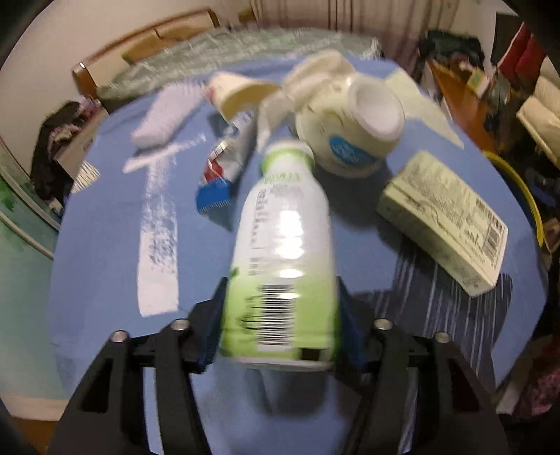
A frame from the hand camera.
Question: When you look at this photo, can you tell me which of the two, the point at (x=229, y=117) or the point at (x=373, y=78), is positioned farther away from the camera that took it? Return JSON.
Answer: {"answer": "point at (x=229, y=117)"}

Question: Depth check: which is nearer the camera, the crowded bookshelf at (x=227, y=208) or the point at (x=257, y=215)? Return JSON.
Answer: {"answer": null}

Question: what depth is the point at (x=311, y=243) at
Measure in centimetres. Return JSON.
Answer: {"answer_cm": 9.5}

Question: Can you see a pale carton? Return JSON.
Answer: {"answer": true}

